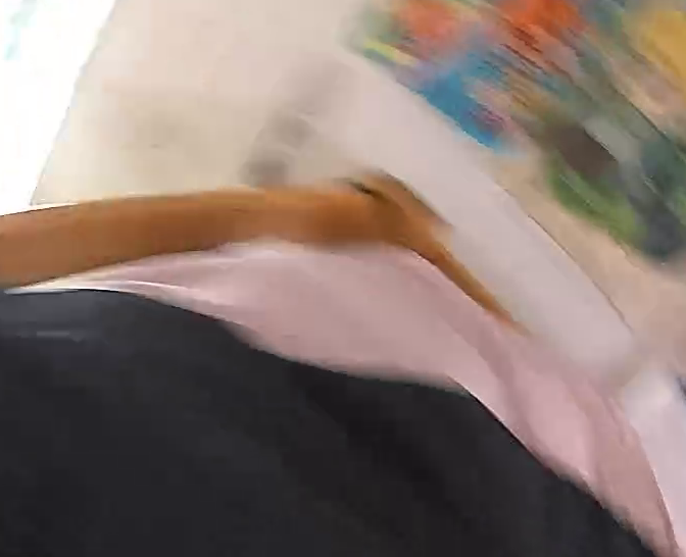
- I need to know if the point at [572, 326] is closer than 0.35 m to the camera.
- no
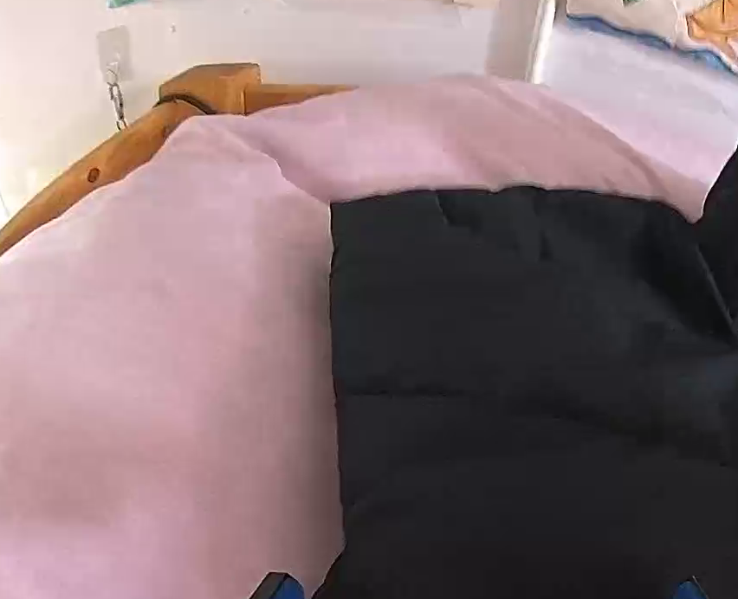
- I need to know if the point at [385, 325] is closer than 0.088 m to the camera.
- no
